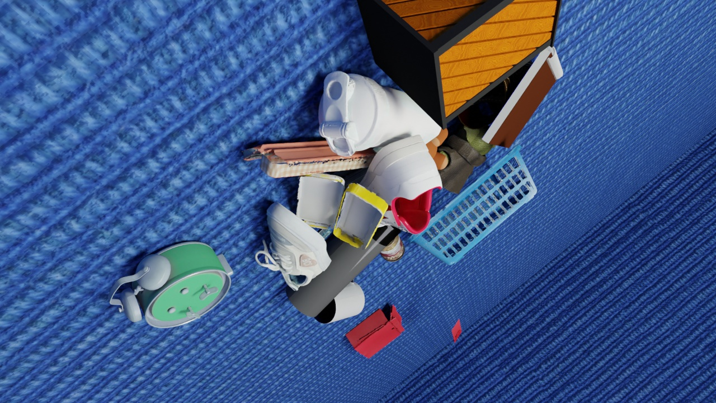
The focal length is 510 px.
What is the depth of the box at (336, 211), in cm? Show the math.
Opposite edges: (299, 182), (381, 222)
True span parallel to the image plane ≈ 13.5 cm
Apparent span = √((381 − 299)² + (222 − 182)²) = 91 px
Distance = focal length × true span ÷ apparent span = 510 × 13.5 ÷ 91 = 75.7 cm
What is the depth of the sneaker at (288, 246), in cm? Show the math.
Opposite edges: (266, 213), (331, 261)
True span parallel to the image plane ≈ 12.9 cm
Apparent span = √((331 − 266)² + (261 − 213)²) = 81 px
Distance = focal length × true span ÷ apparent span = 510 × 12.9 ÷ 81 = 81.2 cm
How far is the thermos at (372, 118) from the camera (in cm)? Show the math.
Opposite edges: (318, 128), (441, 128)
True span parallel to the image plane ≈ 16.6 cm
Apparent span = 441 − 318 = 123 px
Distance = focal length × true span ÷ apparent span = 510 × 16.6 ÷ 123 = 68.8 cm
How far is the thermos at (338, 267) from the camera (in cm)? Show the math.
Opposite edges: (303, 314), (390, 227)
True span parallel to the image plane ≈ 23.2 cm
Apparent span = √((390 − 303)² + (314 − 227)²) = 123 px
Distance = focal length × true span ÷ apparent span = 510 × 23.2 ÷ 123 = 96.2 cm
